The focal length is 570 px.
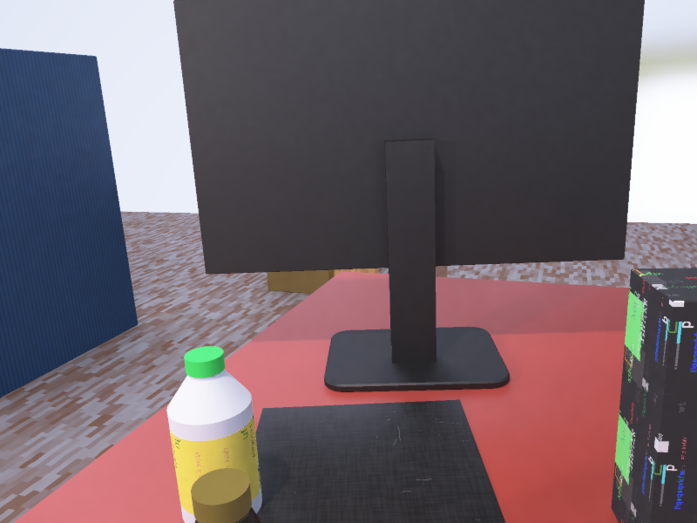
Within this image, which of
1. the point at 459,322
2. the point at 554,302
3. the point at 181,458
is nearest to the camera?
the point at 181,458

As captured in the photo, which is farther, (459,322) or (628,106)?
(459,322)

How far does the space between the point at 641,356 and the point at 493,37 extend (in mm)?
397

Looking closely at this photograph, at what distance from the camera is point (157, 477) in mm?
528

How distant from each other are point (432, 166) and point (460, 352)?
24.4cm

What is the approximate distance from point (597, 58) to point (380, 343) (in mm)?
430

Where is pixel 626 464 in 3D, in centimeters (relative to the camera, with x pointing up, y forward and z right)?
(-14.9, 42.2, 20.5)

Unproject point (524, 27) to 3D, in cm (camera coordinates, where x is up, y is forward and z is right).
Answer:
(25.7, 62.9, 19.3)

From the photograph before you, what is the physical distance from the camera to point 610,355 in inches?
28.62

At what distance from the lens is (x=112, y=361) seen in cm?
238.1

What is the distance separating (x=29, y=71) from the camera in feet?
7.08

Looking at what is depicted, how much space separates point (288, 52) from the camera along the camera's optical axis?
646 millimetres

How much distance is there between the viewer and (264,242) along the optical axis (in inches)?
27.79

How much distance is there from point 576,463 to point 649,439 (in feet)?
0.50

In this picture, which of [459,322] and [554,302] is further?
[554,302]

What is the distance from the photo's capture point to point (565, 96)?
0.65 m

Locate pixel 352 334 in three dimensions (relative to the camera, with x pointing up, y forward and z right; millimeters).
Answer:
(-103, 809, 6)

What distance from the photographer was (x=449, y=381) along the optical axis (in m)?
0.66

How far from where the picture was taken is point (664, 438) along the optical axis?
363 millimetres

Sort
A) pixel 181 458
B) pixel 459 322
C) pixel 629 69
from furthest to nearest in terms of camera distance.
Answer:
pixel 459 322 > pixel 629 69 > pixel 181 458

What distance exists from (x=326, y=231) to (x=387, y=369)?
18.3 cm

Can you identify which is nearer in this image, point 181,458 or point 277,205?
point 181,458

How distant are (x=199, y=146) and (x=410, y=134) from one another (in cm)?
24.9
